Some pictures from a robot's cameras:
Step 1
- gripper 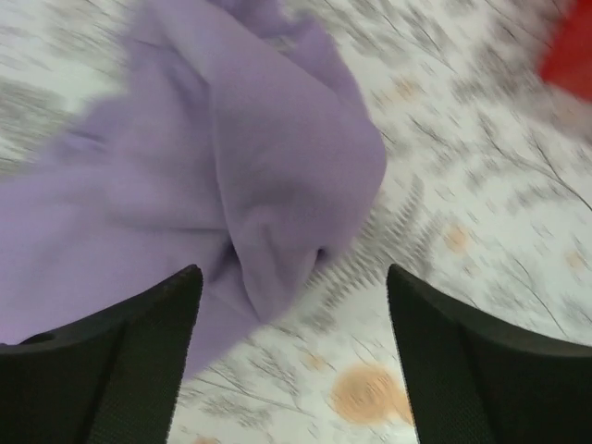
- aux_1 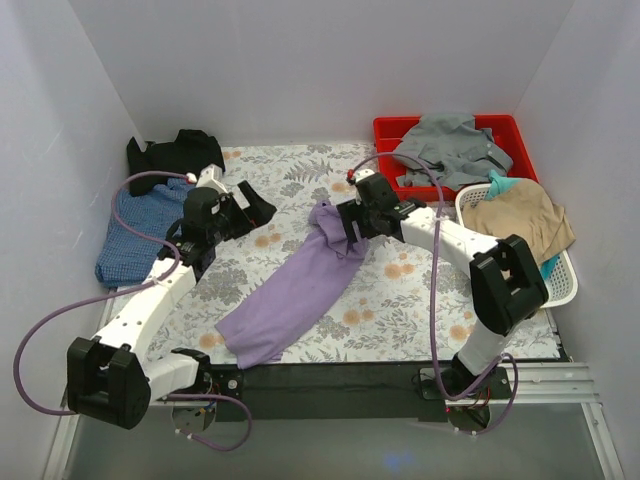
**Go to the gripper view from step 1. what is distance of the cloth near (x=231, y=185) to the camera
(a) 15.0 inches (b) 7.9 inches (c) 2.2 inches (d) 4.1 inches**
b

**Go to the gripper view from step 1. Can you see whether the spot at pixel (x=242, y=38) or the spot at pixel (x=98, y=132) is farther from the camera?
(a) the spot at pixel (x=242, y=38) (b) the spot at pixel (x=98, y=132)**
b

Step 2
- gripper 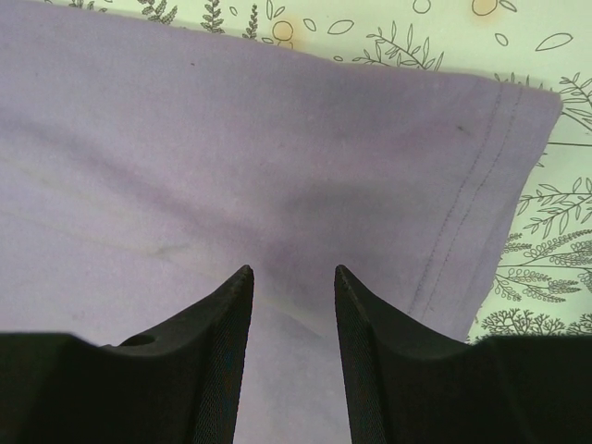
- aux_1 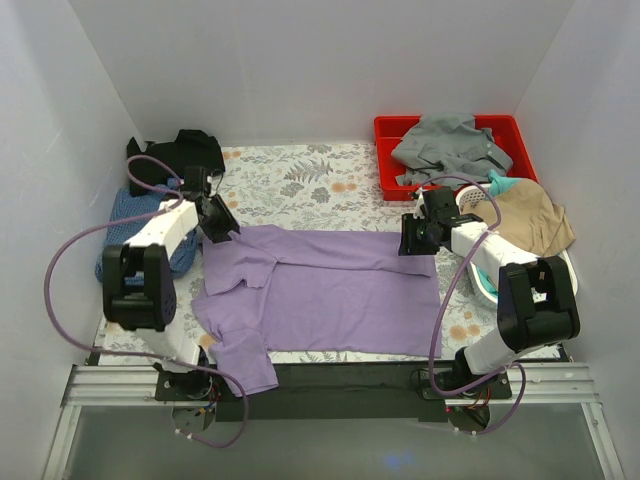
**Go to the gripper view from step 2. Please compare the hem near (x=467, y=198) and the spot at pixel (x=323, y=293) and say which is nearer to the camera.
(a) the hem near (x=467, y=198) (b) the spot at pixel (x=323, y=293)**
a

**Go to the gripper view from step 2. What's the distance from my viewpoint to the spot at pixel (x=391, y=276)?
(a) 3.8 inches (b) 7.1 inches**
b

